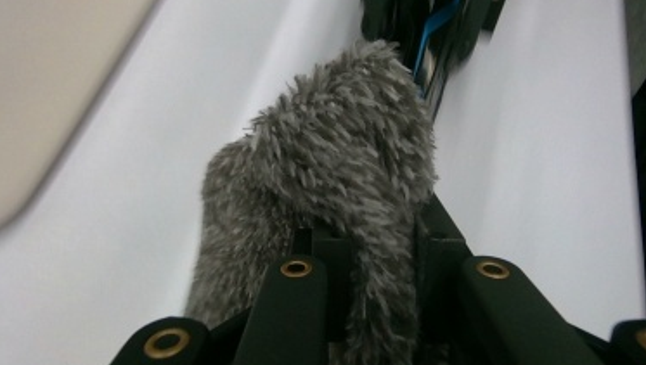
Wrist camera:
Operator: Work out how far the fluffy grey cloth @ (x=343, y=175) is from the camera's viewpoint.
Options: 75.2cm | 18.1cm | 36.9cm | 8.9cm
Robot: 8.9cm
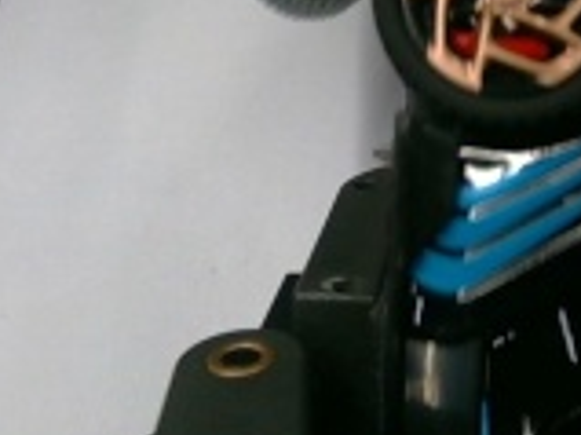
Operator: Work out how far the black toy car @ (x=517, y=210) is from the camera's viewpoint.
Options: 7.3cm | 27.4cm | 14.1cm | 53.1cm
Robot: 7.3cm
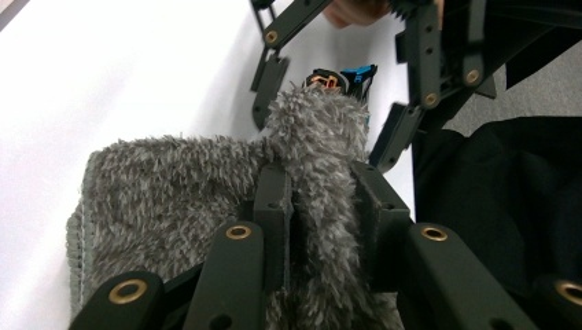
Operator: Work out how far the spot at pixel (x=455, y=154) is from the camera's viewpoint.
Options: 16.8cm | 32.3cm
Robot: 32.3cm
